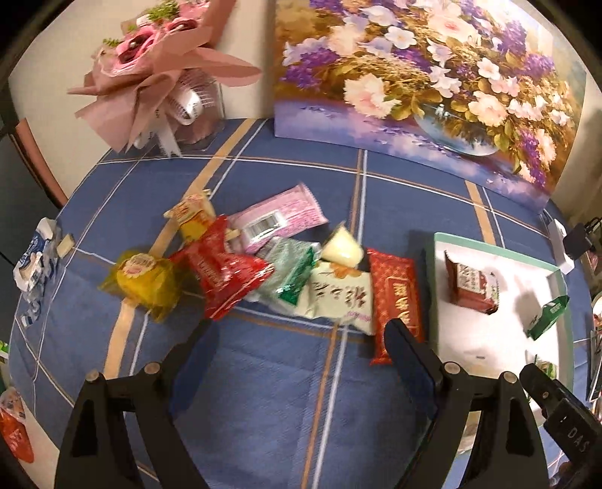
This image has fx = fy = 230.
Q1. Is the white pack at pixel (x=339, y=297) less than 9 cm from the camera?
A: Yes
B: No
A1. B: No

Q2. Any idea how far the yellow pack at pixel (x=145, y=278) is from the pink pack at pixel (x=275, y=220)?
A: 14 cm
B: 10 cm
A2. A: 14 cm

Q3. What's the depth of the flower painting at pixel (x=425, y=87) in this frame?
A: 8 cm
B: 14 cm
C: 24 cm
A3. C: 24 cm

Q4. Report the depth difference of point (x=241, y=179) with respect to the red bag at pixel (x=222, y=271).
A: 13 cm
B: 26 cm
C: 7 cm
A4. A: 13 cm

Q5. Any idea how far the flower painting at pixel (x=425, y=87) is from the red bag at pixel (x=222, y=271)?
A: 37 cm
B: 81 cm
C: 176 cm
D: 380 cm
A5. A: 37 cm

